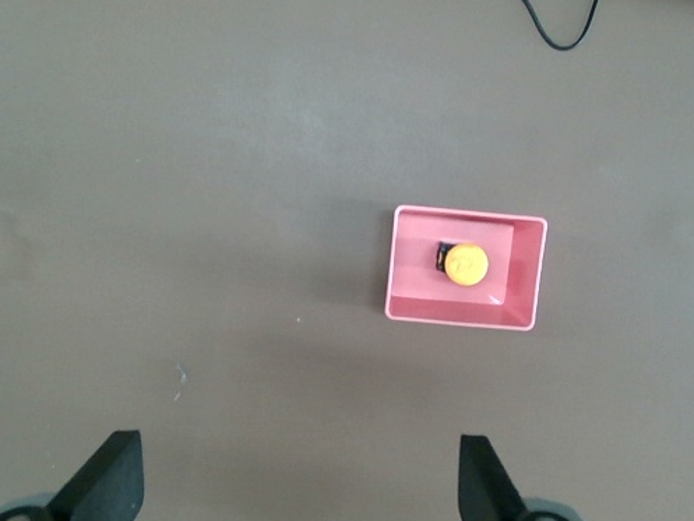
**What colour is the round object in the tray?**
The round object is yellow.

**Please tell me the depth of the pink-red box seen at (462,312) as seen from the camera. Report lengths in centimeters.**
55.6cm

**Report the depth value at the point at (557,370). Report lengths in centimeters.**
59.9cm

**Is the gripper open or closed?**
The gripper is open, with its two fingers spread wide apart.

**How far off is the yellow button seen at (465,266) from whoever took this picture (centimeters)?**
50.1cm

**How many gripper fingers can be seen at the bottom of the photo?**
There are two gripper fingers.

